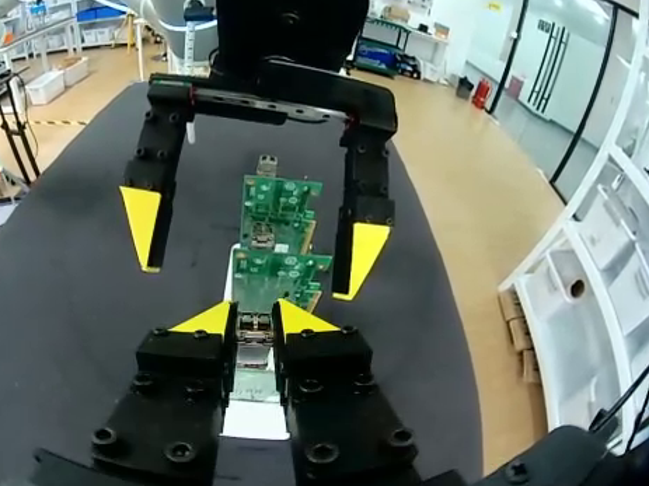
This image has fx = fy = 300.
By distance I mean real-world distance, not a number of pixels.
measured distance the point at (174, 125) to the point at (425, 139): 261 cm
range to the point at (212, 268): 33 cm
depth offset the point at (475, 37) relative to the point at (174, 125): 351 cm
camera-nearest of the point at (117, 259) and the point at (425, 139): The point at (117, 259)
the point at (170, 306) observed depth: 29 cm
the point at (461, 172) distance from lens: 218 cm
